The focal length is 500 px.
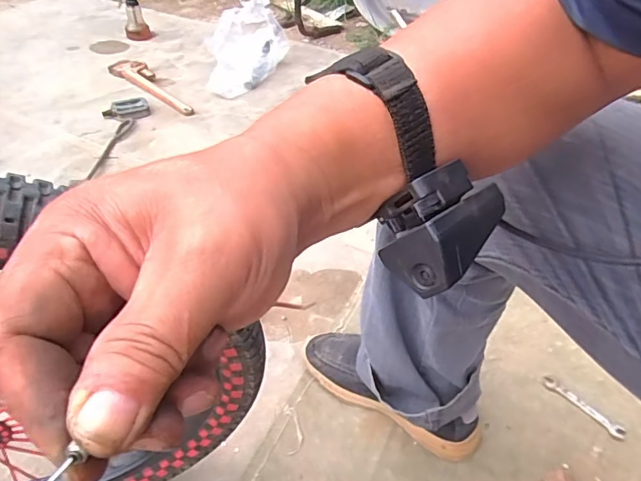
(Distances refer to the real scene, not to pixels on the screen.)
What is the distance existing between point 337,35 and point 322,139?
1.678 m

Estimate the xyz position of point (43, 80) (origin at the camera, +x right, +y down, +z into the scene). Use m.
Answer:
(-0.778, -0.449, 1.402)

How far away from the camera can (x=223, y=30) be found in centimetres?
144.3

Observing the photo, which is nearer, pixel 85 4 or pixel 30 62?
pixel 30 62

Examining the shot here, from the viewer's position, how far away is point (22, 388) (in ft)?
0.426

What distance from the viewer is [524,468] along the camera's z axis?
2.136ft

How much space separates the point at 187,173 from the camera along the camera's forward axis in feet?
0.534

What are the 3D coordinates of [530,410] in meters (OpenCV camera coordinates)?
(0.297, 0.240, 0.706)

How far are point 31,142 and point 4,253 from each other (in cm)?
107.8

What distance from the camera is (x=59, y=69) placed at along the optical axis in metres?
1.452

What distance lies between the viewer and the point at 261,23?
1.498 metres

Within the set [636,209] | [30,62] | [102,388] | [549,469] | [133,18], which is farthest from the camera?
[133,18]

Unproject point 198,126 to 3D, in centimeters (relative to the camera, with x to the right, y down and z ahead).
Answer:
(-31.7, -29.4, 129.2)

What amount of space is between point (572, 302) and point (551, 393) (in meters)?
0.436

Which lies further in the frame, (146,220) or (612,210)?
(612,210)

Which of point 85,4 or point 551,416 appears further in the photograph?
point 85,4

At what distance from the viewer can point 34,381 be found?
13.1 cm

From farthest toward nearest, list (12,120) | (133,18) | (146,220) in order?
(133,18), (12,120), (146,220)

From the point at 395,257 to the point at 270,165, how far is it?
7.2cm

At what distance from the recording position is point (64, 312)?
0.466 feet

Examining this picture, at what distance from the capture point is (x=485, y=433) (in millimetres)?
685

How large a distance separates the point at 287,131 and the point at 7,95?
4.840ft

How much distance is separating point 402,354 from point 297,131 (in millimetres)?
425
